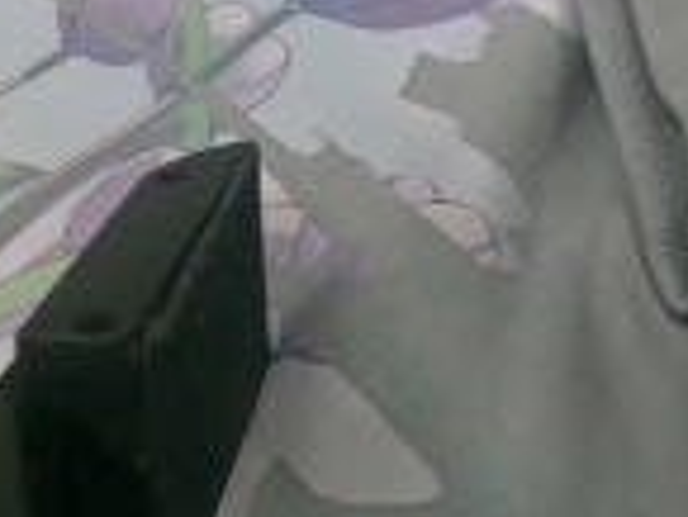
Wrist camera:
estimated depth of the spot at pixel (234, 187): 87 millimeters
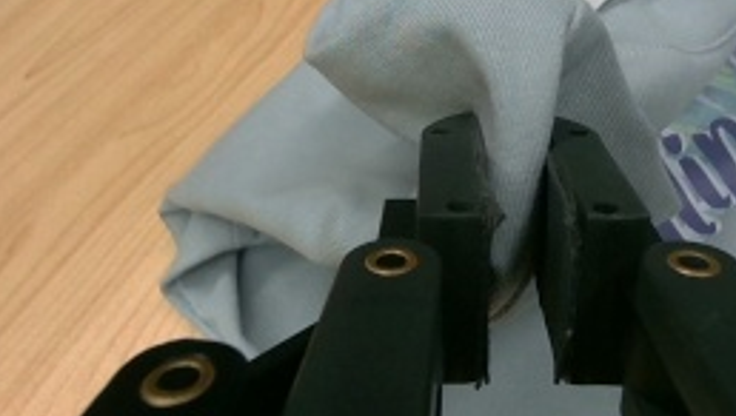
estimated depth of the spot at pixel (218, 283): 201 millimeters
